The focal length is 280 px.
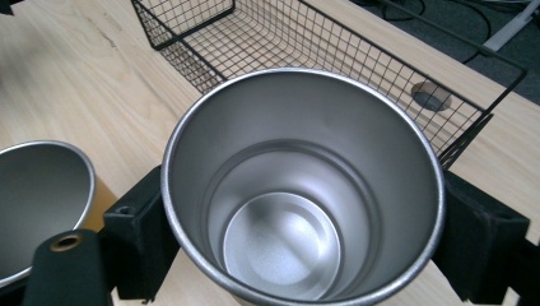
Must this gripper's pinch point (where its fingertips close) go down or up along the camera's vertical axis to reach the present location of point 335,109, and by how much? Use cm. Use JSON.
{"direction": "up", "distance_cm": 2.3}

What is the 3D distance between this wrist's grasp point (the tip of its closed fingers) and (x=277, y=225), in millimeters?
25

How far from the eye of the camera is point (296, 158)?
4.41 inches

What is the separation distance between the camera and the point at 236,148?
9.9 cm

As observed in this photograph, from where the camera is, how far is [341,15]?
42.4cm

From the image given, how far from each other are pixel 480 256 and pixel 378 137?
4.0 centimetres

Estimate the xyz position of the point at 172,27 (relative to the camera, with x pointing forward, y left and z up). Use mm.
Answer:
(399, 140, 184)

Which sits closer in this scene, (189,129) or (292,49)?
(189,129)

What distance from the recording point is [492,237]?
58 millimetres

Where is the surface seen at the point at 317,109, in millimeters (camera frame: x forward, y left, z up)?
(94, -16, 15)

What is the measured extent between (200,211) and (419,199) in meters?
0.065

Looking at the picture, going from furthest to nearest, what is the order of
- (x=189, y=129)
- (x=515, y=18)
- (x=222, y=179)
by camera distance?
1. (x=515, y=18)
2. (x=222, y=179)
3. (x=189, y=129)

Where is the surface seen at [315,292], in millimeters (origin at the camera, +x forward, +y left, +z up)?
(101, -17, -51)

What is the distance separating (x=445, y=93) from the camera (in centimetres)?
34.4

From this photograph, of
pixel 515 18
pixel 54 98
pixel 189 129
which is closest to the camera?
pixel 189 129

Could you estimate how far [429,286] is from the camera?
0.233 metres

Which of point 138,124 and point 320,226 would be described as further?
point 138,124

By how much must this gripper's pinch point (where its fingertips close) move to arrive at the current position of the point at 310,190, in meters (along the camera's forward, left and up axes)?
(0.009, -0.009, -0.008)

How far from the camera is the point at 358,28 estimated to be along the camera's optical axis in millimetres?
409

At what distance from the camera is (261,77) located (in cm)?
8.5

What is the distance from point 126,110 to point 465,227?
0.350 meters

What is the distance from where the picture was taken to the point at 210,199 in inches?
3.83

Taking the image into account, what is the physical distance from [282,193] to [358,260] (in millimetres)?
43

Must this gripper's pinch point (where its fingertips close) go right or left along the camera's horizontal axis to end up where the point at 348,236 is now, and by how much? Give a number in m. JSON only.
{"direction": "right", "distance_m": 0.022}

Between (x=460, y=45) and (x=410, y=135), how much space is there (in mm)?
1670

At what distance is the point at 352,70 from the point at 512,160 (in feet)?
0.671

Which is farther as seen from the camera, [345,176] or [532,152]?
[532,152]
